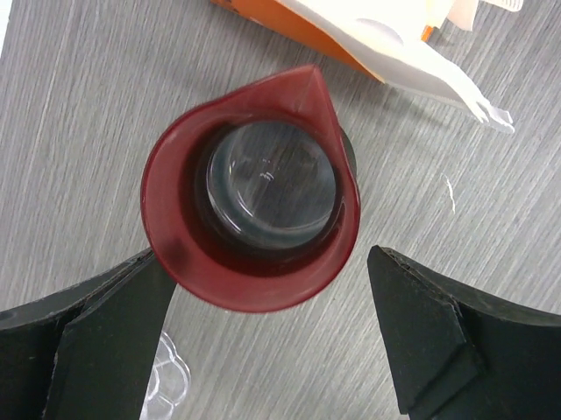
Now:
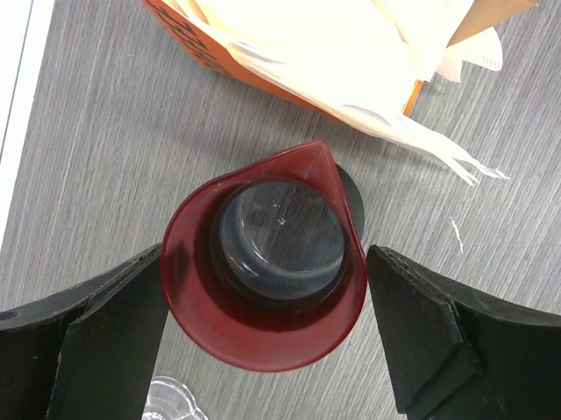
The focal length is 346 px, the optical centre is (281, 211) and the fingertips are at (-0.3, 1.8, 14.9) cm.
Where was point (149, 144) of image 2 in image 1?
[137, 80]
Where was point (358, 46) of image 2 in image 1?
out of view
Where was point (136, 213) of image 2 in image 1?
[120, 154]
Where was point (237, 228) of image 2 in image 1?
[224, 177]
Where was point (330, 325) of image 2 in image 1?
[316, 272]
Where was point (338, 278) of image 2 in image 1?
[327, 229]
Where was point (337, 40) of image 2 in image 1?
out of view
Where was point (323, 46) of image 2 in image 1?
out of view
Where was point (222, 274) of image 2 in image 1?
[207, 220]
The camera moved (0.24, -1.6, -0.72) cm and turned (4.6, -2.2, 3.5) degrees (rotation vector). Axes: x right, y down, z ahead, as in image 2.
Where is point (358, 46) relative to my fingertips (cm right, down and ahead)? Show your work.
Same point in image 1: out of view, so can't triangulate
Depth ≈ 13.7 cm
Right of the camera = (x - centre x) × depth / focal length = (358 - 281) × 13.7 / 346 = 3.0 cm
Down from the camera = (y - centre y) × depth / focal length = (46 - 211) × 13.7 / 346 = -6.5 cm
From the fingertips = (right, down, depth) - fingertips = (3.0, -6.5, 13.7) - (-0.3, 1.8, 14.9) = (3.3, -8.3, -1.2) cm
Between the fingers? no
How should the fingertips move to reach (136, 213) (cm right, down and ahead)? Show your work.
Same point in image 1: (120, 154)
Lens distortion: small
With the camera's turn undone = (120, 154) rotated by (-4.6, 2.2, -3.5) degrees = (135, 192)
Parallax in y = 192 - 213 = -21 px
Pixels from centre = 192 - 211 = -19 px
Depth = (focal length × move down - pixels from centre × move ahead) / parallax = (346 × (-1.6) - (-19) × (-0.72)) / (-21) = (-553.6 - 13.68) / (-21) = -567.28 / (-21) = 27.0 cm
Right of the camera = (x - centre x) × depth / focal length = (136 - 281) × 27.0 / 346 = -11.3 cm
Down from the camera = (y - centre y) × depth / focal length = (213 - 211) × 27.0 / 346 = 0.2 cm
From the fingertips = (right, down, depth) - fingertips = (-11.3, 0.2, 27.0) - (-0.3, 1.8, 14.9) = (-11.0, -1.6, 12.1) cm
Between the fingers? no
